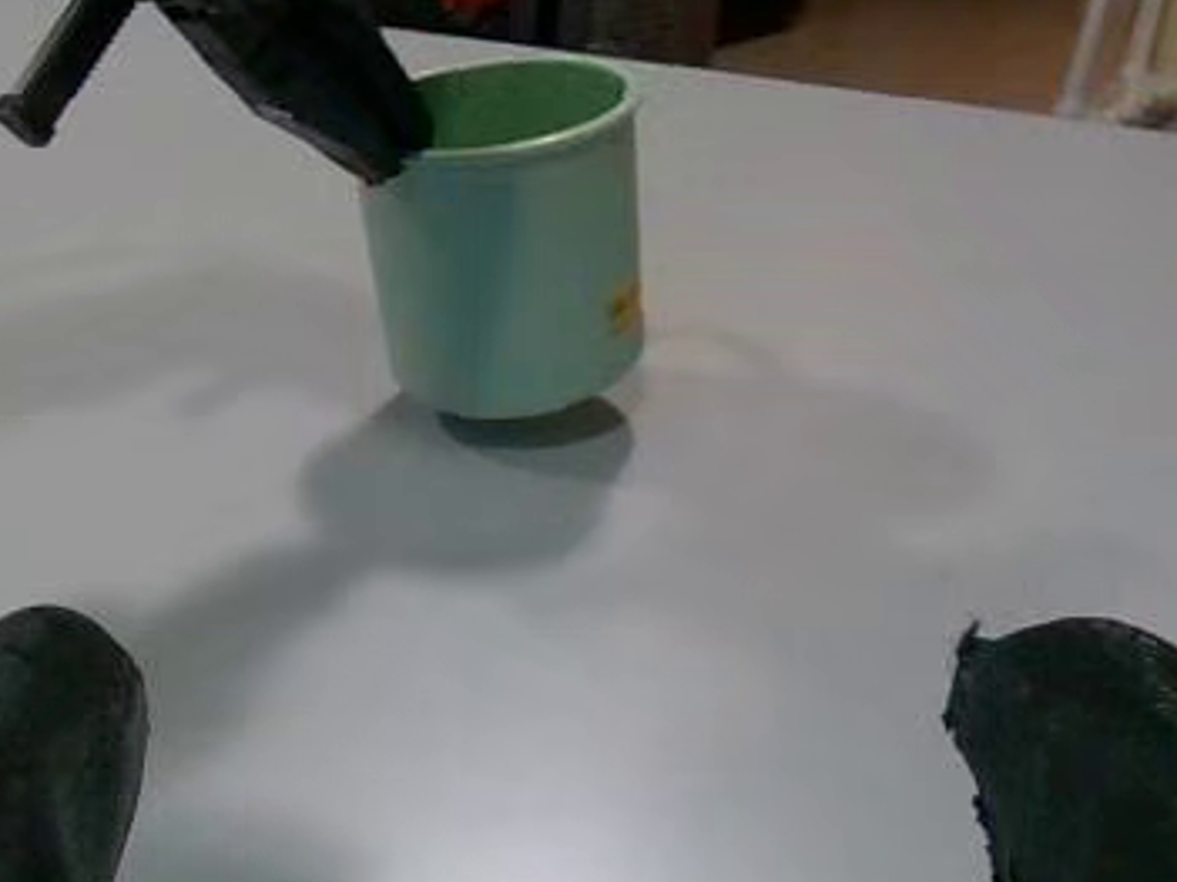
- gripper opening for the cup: 7.3 cm
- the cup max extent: 10.7 cm
